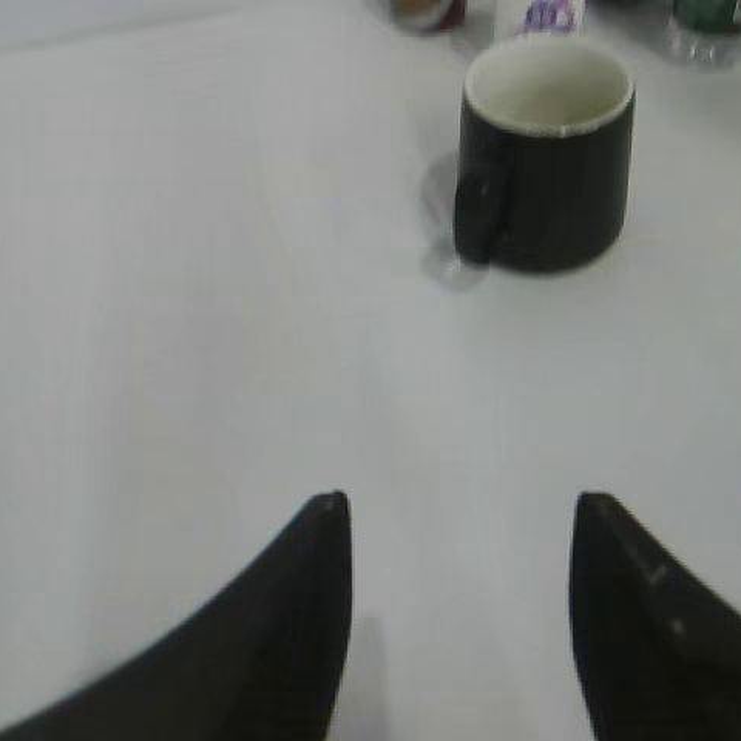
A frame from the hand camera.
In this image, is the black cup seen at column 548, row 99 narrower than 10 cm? Yes
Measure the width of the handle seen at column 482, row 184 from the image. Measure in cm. Around 2.3 cm across.
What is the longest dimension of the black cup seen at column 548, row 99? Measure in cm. I'd put the black cup seen at column 548, row 99 at 11.5 cm.
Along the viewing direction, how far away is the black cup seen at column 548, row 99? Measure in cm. 39.4 cm from the camera.
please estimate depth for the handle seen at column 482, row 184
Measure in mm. It's 344 mm away.
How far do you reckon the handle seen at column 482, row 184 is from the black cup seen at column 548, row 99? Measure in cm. It comes to 8.2 cm.
